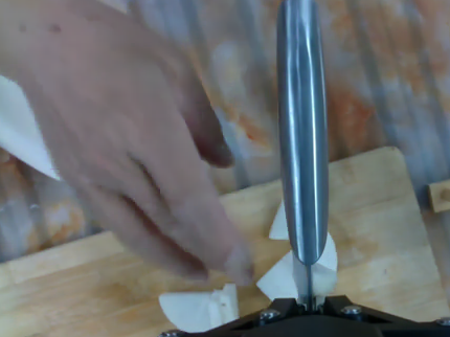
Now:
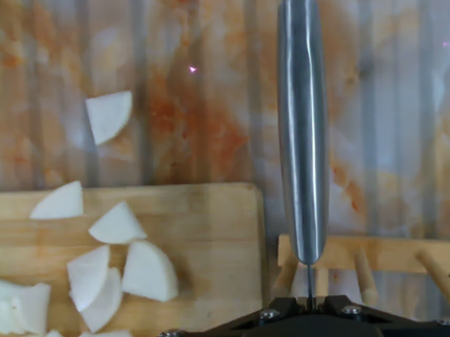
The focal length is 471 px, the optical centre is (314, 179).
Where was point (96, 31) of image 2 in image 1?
[215, 47]
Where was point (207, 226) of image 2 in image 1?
[364, 193]
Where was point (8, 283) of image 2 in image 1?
[196, 291]
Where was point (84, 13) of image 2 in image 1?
[199, 33]
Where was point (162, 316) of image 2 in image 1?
[344, 284]
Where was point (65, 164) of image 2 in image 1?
[215, 174]
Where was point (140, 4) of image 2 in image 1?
[249, 13]
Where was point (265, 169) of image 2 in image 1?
[396, 131]
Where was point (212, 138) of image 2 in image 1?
[342, 116]
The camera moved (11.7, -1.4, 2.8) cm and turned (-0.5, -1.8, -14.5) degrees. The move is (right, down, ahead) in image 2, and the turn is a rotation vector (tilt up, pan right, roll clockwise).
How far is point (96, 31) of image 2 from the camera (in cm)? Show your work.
In image 1: (215, 47)
Lens distortion: small
Without the rotation = (215, 47) rotated by (0.5, 1.8, 14.5) degrees = (266, 25)
Shift in x = 266 - 96 = 170 px
Pixels from centre = 266 - 314 = -48 px
Depth = (focal length * move right - pixels from centre * move ahead) / shift = (471 * 11.7 - (-48) * 2.8) / 170 = (5510.7 - (-134.4)) / 170 = 5645.1 / 170 = 33.2 cm
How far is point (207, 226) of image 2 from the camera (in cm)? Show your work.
In image 1: (364, 193)
Lens distortion: small
Without the rotation = (364, 193) rotated by (0.5, 1.8, 14.5) degrees = (374, 203)
Shift in x = 374 - 207 = 167 px
Pixels from centre = 374 - 314 = 60 px
Depth = (focal length * move right - pixels from centre * move ahead) / shift = (471 * 11.7 - 60 * 2.8) / 167 = (5510.7 - 168) / 167 = 5342.7 / 167 = 32.0 cm
